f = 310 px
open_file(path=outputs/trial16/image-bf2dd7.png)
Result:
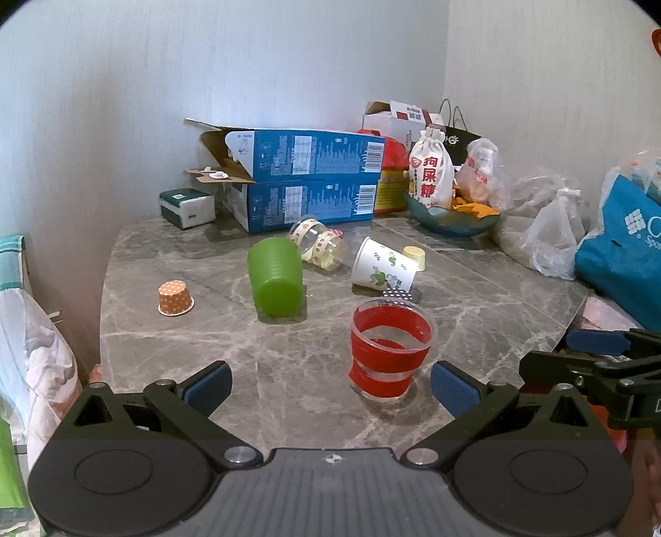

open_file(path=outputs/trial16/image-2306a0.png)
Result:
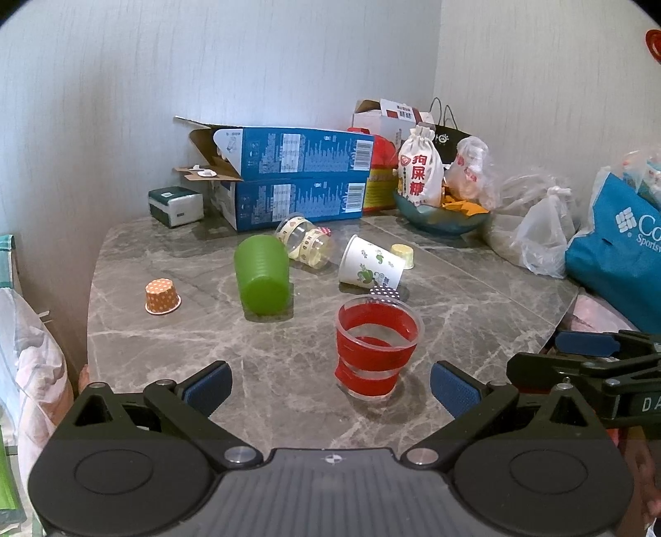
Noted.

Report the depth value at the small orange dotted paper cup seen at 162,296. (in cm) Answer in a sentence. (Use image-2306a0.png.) It's 33.2 cm away.
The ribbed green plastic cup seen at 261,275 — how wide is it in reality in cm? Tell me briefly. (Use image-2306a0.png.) Just about 6.1 cm.
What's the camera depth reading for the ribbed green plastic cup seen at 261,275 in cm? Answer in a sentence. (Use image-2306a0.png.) It's roughly 33.2 cm from the lens.
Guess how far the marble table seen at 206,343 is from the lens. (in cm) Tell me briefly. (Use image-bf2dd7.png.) About 31.1 cm from the camera.
